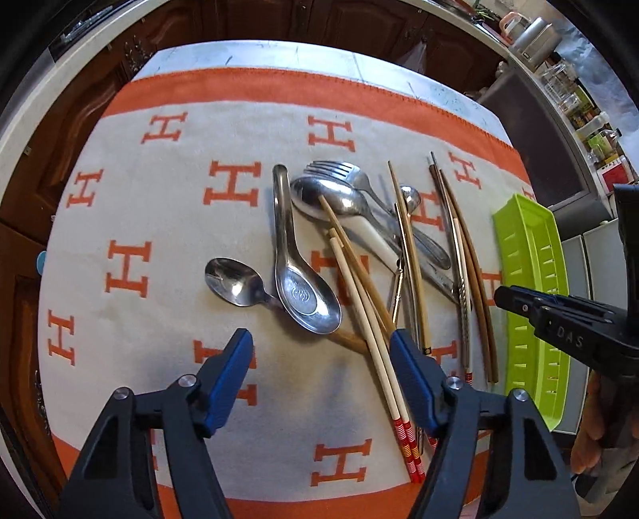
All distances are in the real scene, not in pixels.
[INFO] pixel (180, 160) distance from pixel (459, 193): 11.2 inches.
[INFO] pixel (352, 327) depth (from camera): 6.9 inches.
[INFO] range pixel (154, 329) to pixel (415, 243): 8.7 inches.
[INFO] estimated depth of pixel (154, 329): 5.8 inches.
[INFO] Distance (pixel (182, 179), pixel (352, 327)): 7.3 inches.
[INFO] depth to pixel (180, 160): 7.1 inches.
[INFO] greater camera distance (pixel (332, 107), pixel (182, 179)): Pixel (332, 107).
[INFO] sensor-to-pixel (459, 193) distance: 9.1 inches.
